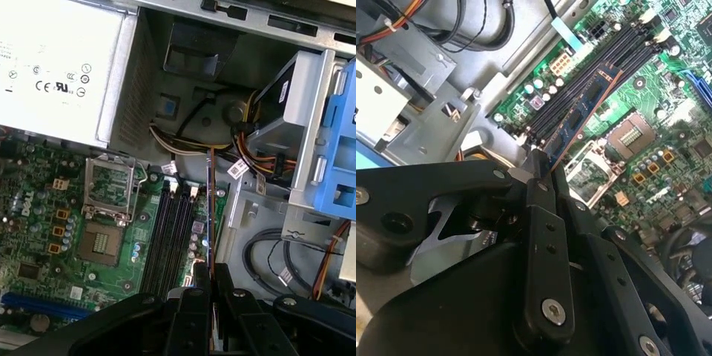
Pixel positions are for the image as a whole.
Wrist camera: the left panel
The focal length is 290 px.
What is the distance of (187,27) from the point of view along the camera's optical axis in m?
0.162

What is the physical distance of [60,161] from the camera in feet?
1.024

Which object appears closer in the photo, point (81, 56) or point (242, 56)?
point (81, 56)

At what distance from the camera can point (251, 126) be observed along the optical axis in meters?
0.243

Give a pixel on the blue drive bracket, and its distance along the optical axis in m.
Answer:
[354,141], 0.154 m

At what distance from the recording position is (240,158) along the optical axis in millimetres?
277

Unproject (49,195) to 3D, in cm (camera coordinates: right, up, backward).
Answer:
(-13.5, -1.9, -31.3)

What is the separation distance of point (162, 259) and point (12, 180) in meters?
0.179

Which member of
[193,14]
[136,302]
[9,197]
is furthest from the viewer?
[9,197]

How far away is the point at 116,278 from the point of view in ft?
1.024

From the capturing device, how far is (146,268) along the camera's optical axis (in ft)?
1.002

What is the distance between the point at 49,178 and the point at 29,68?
0.167 m

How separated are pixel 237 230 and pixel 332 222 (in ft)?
0.322

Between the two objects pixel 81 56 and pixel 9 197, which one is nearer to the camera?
pixel 81 56

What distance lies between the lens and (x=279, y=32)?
0.154 meters

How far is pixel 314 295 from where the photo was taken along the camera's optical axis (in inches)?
10.63

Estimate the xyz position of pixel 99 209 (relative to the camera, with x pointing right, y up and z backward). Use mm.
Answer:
(-80, -32, -305)

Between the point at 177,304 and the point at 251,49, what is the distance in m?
0.157
